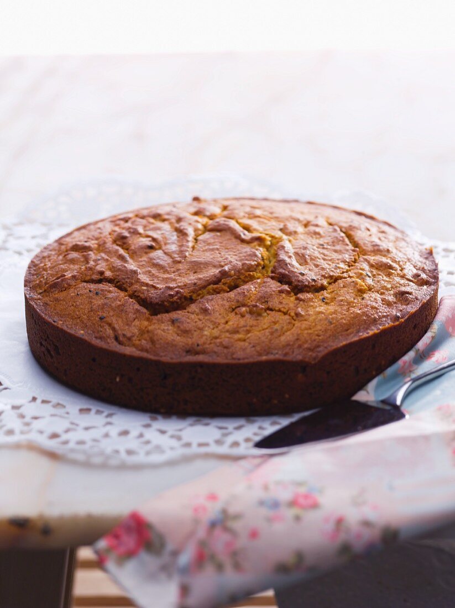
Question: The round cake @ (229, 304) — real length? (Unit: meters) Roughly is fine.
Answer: about 0.24m

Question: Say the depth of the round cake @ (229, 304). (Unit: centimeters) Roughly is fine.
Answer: about 61cm

